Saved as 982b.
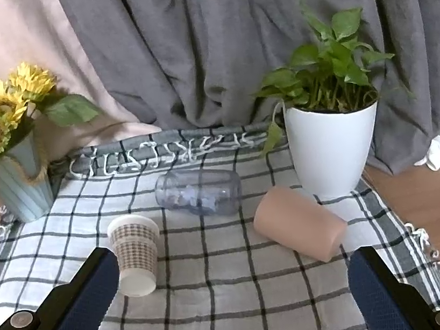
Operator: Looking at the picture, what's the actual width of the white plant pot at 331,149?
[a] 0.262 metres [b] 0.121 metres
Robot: b
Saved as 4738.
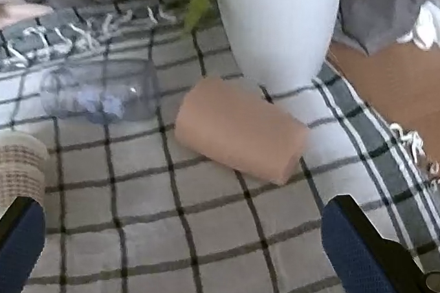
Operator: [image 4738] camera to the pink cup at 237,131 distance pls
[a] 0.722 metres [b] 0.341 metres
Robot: b
